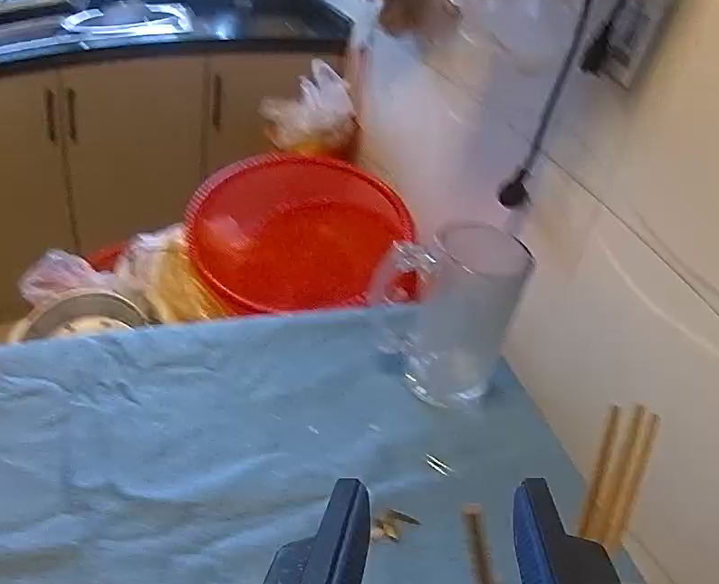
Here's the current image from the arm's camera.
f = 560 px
(1) Which one is deeper in the image, the point at [659, 170] or the point at [204, 133]?
a: the point at [659, 170] b: the point at [204, 133]
Solution: b
(2) Depth reading at the point at [547, 530]?
a: 9.3 cm b: 15.6 cm
Solution: a
(3) Find the depth of the point at [28, 430].
a: 123.4 cm b: 70.4 cm c: 22.9 cm d: 40.1 cm
Solution: d
(4) What distance separates the point at [56, 180] from the point at [252, 190]?
a: 421.7 cm b: 233.3 cm c: 71.4 cm d: 129.0 cm
Solution: c
(5) Find the depth of the point at [56, 180].
a: 126.0 cm b: 89.8 cm
Solution: a
